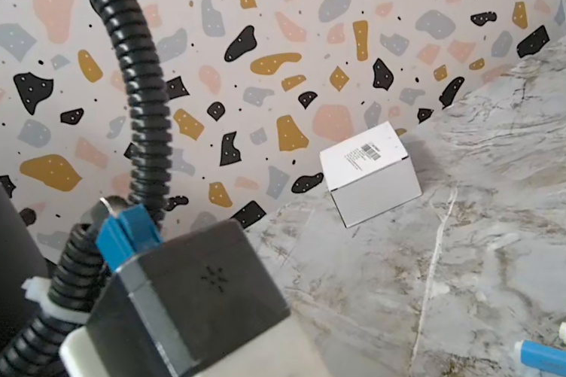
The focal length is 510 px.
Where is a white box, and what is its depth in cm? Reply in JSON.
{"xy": [369, 174], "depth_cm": 53.2}
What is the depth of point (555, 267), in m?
0.414
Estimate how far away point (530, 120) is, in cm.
58.1
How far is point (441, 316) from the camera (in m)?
0.419
